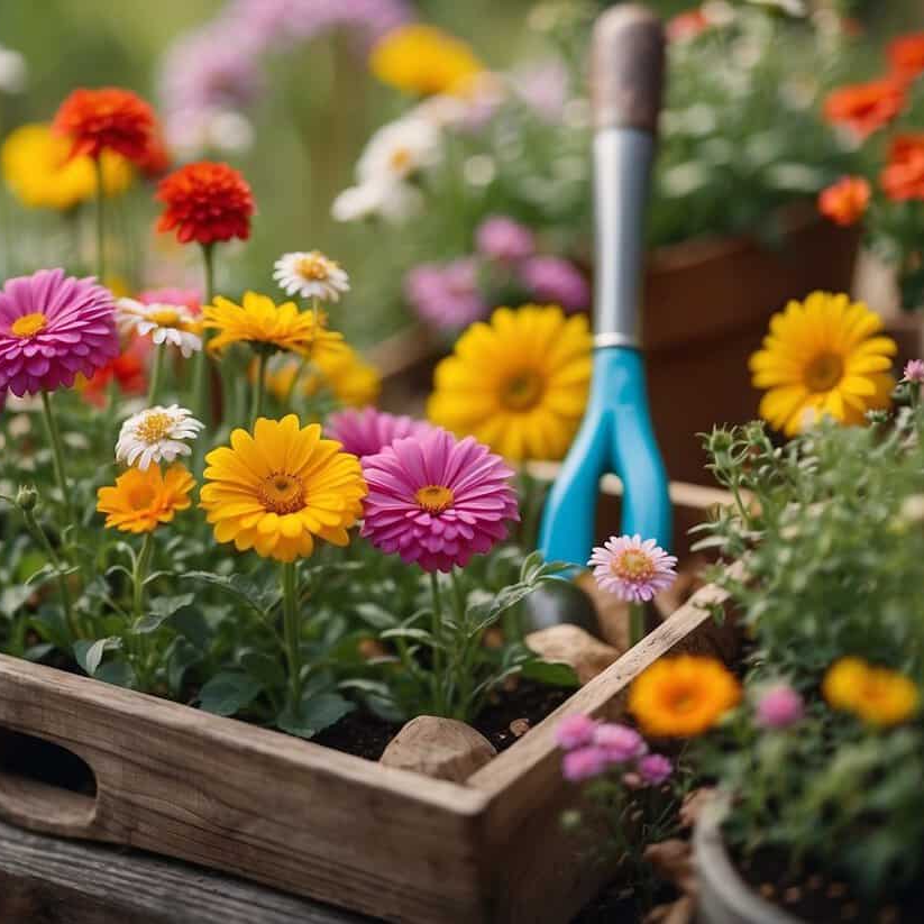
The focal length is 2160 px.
* **the yellow gerbera daisy at (281, 490) breadth (cm):** 7.3
* **which nearer the handle hole in wood vs the small rock at (439, 749):** small rock
* **distance from camera to the flower stem at (292, 632) (cm):** 100.4
